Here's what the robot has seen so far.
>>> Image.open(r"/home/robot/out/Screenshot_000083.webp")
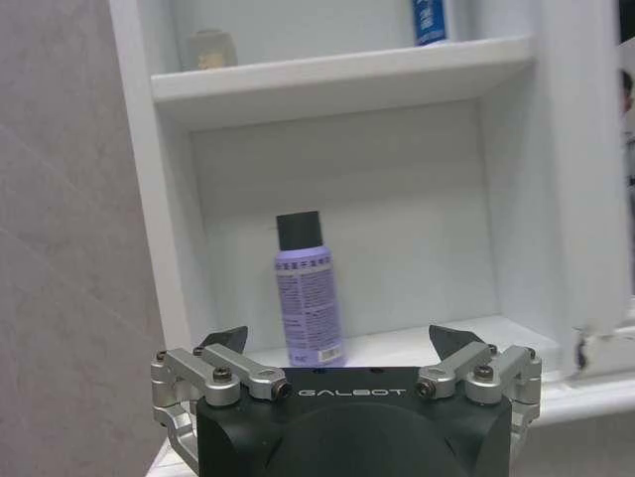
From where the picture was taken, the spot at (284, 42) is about 32.1 centimeters away.
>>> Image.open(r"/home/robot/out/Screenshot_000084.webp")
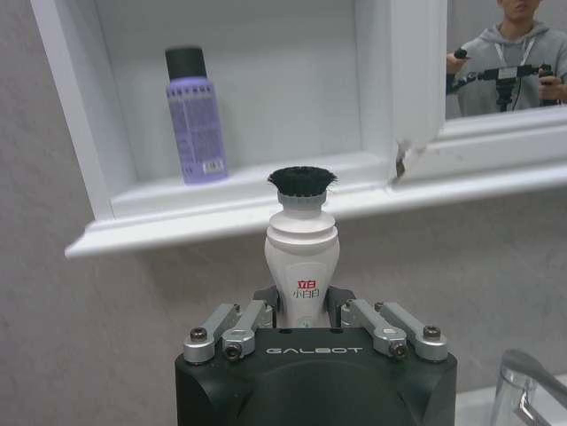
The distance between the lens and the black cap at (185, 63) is 29.6 centimeters.
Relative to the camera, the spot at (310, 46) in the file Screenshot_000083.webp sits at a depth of 32.3 centimeters.
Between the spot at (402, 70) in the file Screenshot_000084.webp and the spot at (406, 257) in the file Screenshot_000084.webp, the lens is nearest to the spot at (402, 70) in the file Screenshot_000084.webp.
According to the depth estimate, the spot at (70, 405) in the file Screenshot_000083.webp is 34.8 centimeters from the camera.
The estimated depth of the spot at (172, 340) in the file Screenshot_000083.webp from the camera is 25.4 centimeters.
